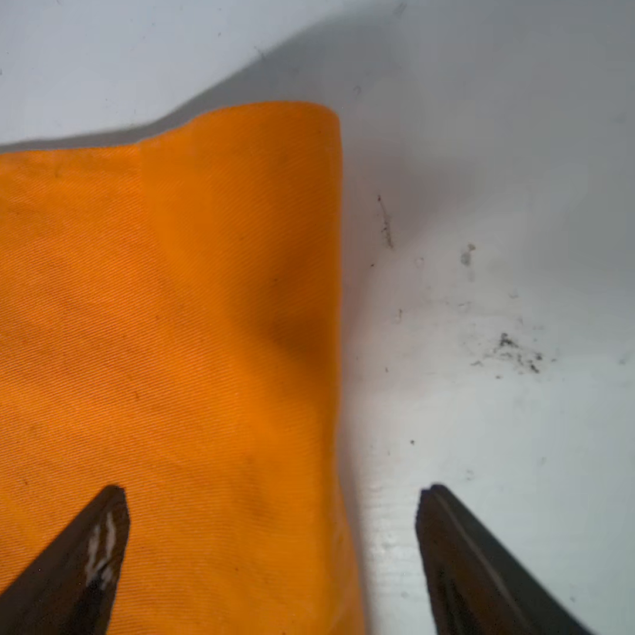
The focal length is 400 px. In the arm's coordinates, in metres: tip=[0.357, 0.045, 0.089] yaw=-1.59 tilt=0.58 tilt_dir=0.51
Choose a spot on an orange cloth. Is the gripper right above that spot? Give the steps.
Orange cloth: pixel (102, 296)
Going straight down, the gripper lands at: (329, 410)
Gap right in the picture: about -0.107 m
Gap up in the picture: about 0.045 m
Picture right, in the arm's axes = (cos(yaw), sin(yaw)) = (cos(-1.59), sin(-1.59)) = (-0.019, -1.000)
Picture up, in the arm's axes = (-sin(yaw), cos(yaw)) = (1.000, -0.019)
Move = gap right * picture right + gap up * picture up = -0.107 * (-0.019, -1.000) + 0.045 * (1.000, -0.019) = (0.047, 0.106) m
Goal = tip + move = (0.357, 0.045) + (0.047, 0.106) = (0.404, 0.151) m
Length of the move = sqrt(0.047^2 + 0.106^2) = 0.116 m
Lined up (within 0.02 m)? 0.116 >= 0.02, so no
